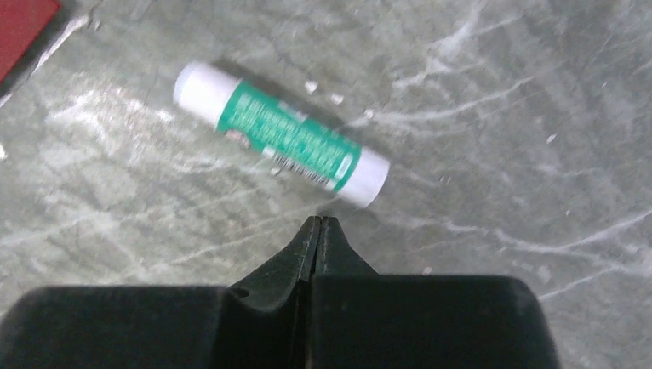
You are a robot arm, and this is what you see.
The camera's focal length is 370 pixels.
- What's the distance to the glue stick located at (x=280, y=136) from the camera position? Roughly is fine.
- 5in
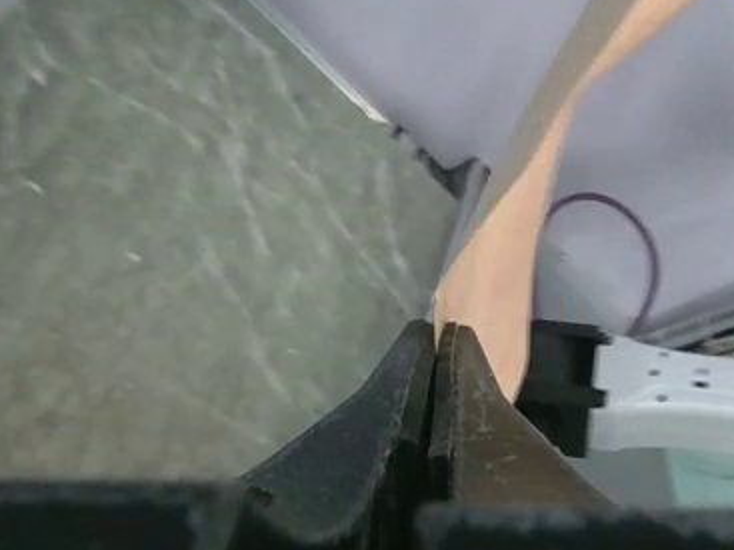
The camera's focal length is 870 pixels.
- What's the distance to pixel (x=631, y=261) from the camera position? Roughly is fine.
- 34in
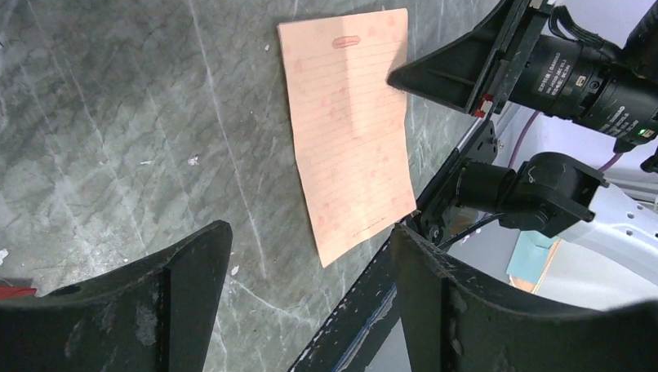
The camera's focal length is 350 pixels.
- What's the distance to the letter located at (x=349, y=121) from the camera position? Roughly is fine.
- 13in
